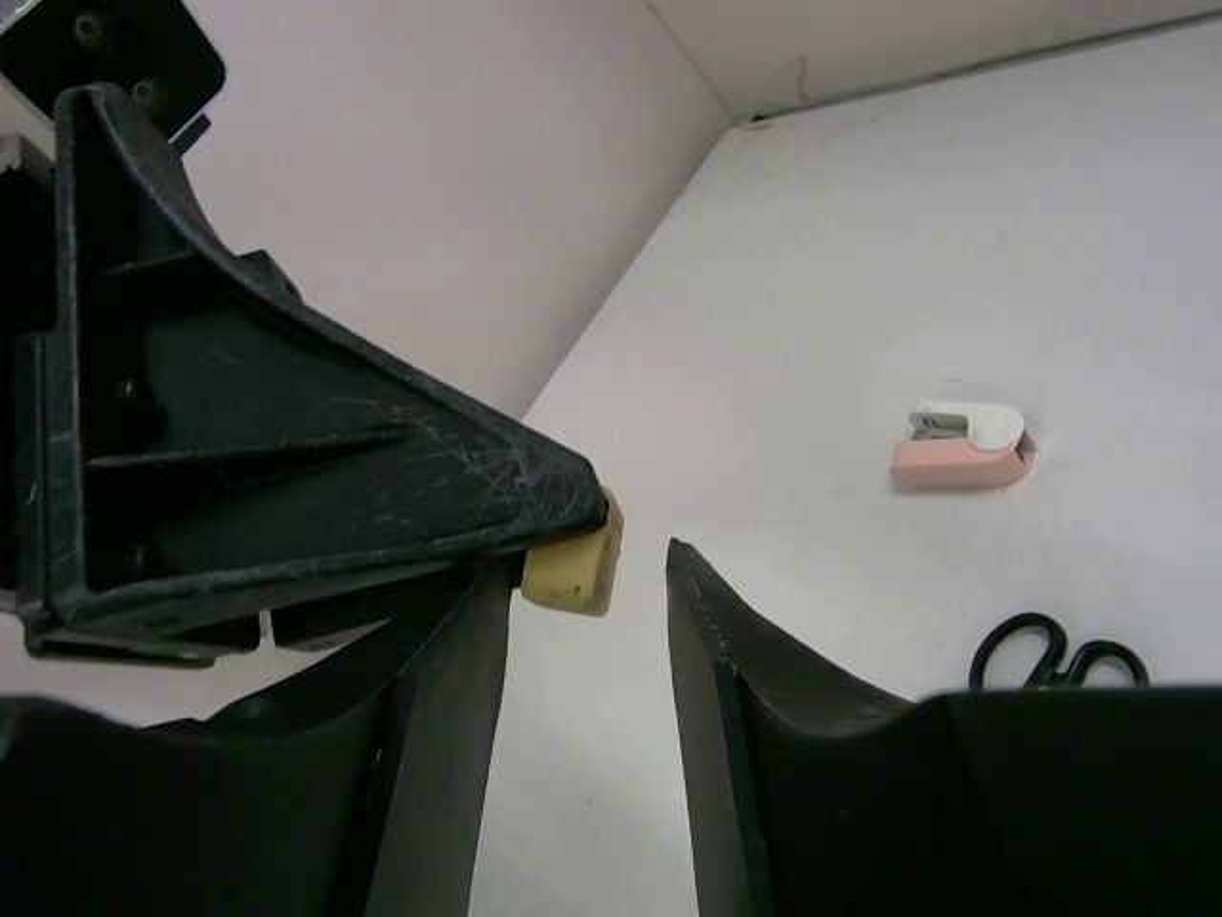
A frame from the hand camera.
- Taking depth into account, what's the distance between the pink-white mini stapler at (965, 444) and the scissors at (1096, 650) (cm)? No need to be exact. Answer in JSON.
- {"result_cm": 11}
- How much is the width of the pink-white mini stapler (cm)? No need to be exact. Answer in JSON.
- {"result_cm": 4}
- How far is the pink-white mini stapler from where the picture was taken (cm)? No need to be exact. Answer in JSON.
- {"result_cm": 36}
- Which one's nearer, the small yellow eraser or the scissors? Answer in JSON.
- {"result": "small yellow eraser"}
